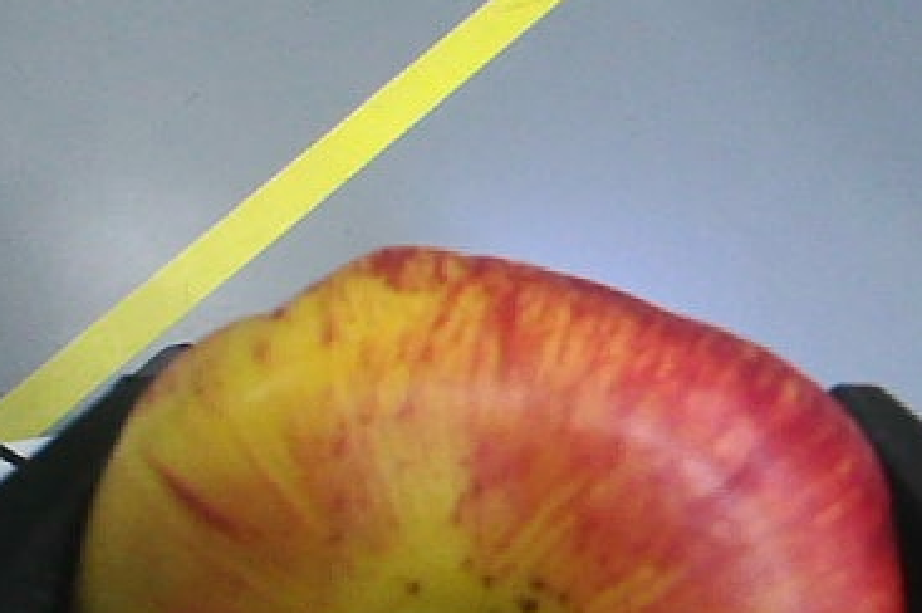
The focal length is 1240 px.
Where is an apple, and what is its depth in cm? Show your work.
Position in the image: (455, 528)
Edges: (86, 526), (890, 526)
Span in the image = 890 - 86 = 804 px
Actual span ≈ 6.1 cm
Depth = focal length * actual span / span in the image = 1240 * 6.1 / 804 = 9.4 cm
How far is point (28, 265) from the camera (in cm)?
124.1
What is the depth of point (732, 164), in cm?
121.6
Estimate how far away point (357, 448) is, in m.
0.089
